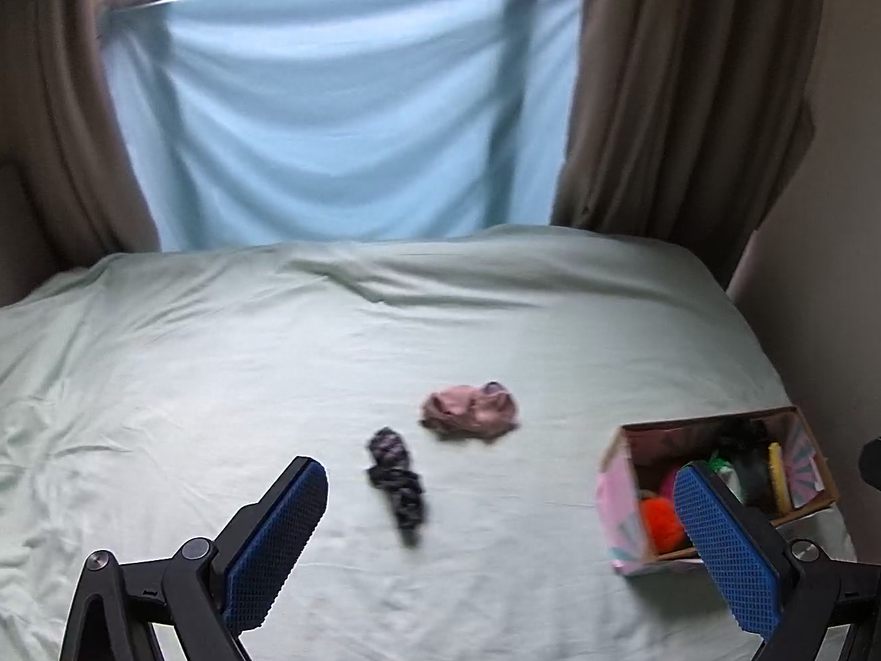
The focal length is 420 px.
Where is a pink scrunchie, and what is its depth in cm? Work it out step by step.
Pixel: (462, 410)
Opposite edges: (422, 410), (516, 410)
Size in pixels = 516 - 422 = 94 px
True size ≈ 13.2 cm
Depth = focal length * true size / size in pixels = 420 * 13.2 / 94 = 59.0 cm
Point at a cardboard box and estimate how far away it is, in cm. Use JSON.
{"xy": [806, 468], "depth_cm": 47.0}
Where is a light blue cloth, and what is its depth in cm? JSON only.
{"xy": [380, 104], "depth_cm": 82.3}
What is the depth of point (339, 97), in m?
0.788
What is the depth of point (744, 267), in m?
0.961
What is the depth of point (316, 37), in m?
0.665
